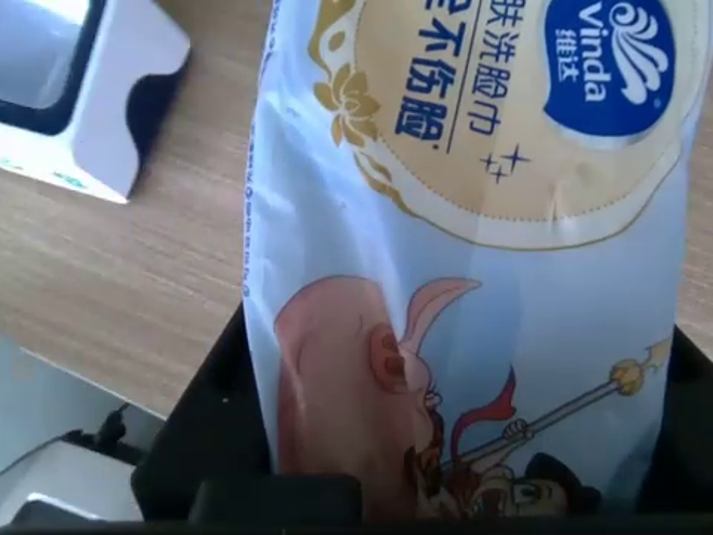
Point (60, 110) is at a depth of 26 cm.
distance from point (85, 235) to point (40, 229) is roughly 3 cm
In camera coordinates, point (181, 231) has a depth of 29 cm.
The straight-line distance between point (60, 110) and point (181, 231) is 9 cm.
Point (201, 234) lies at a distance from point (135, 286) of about 5 cm.
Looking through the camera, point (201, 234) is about 29 cm away.
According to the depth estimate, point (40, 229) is 31 cm from the camera.
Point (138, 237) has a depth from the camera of 29 cm.
